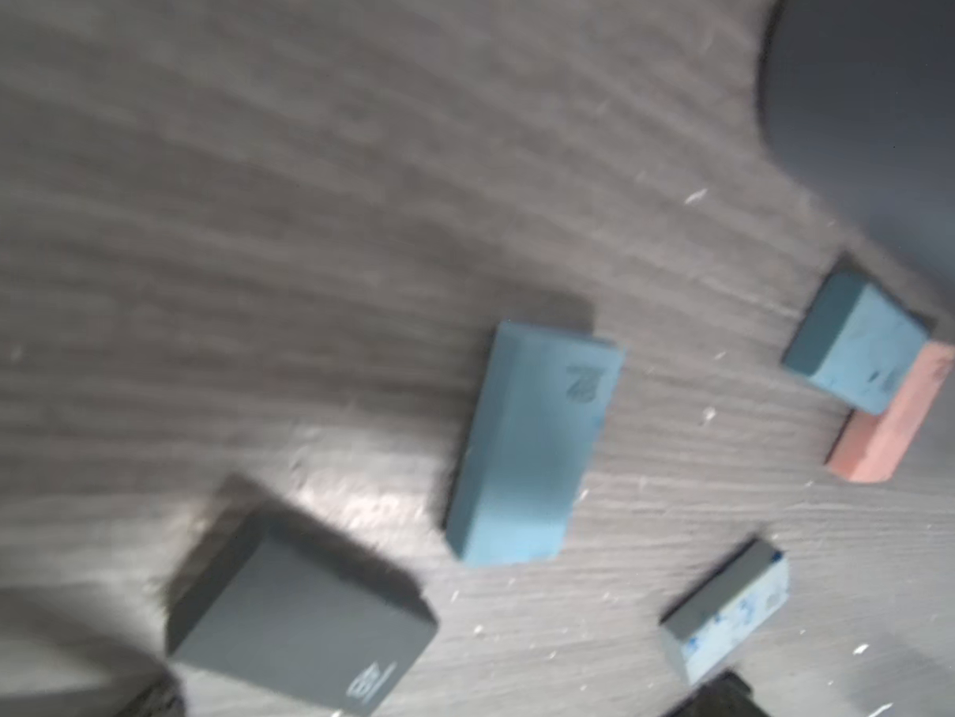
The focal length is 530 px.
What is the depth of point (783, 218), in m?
0.118
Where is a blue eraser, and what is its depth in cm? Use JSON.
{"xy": [554, 371], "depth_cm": 9.3}
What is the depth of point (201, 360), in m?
0.076
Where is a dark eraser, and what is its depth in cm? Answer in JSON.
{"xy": [306, 618], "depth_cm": 9.3}
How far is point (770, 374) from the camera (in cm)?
13.9
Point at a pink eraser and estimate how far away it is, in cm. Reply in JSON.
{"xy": [875, 440], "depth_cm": 16.2}
